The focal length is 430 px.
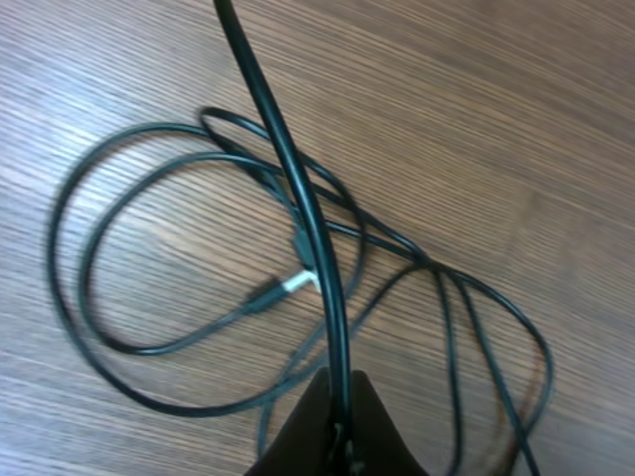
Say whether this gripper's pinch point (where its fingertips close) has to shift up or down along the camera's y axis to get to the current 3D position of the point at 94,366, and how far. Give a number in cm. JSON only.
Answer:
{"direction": "down", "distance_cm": 2.0}

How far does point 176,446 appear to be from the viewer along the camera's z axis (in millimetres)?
188

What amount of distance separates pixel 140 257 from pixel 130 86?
7.6 cm

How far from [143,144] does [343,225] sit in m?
0.10

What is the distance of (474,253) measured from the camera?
0.692 feet

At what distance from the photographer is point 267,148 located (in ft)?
0.66

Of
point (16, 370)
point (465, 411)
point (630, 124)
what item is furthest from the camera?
point (630, 124)

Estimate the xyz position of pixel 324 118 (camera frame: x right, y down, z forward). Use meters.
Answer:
(0.004, -0.057, 0.206)

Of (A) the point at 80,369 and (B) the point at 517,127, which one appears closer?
(A) the point at 80,369

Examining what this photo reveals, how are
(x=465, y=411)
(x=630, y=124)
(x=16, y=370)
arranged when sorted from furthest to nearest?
(x=630, y=124)
(x=465, y=411)
(x=16, y=370)

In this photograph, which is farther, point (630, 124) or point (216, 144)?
point (630, 124)

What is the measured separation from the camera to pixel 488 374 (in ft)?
0.68

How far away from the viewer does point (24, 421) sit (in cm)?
18.2

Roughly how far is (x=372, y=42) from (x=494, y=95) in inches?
2.72

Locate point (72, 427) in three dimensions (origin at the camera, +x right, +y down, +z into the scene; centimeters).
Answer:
(-10.2, 7.9, 18.4)

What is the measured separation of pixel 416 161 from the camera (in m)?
0.21

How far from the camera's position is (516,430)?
0.679ft

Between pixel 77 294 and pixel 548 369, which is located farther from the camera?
pixel 548 369

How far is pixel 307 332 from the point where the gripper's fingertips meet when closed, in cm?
10.4

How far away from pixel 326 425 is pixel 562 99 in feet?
0.75

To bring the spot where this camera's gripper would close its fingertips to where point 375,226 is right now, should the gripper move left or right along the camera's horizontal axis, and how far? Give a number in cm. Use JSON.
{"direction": "right", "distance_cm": 2.2}

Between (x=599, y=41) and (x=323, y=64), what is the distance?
6.27 inches

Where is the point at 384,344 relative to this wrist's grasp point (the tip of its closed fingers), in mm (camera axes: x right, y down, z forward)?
(27, 17, 107)

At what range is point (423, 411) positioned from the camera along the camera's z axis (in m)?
0.20

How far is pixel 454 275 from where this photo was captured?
20.8 cm

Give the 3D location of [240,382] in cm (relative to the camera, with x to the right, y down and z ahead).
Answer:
(-3.4, 6.4, 19.3)

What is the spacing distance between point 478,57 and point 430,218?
9.0 cm
